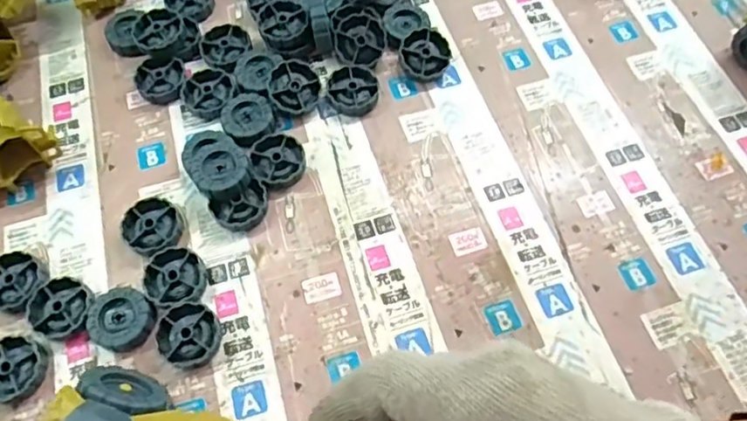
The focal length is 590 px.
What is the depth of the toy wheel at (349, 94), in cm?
44.3
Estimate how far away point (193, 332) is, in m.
0.358
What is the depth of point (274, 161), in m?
0.412
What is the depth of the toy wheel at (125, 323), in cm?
37.2
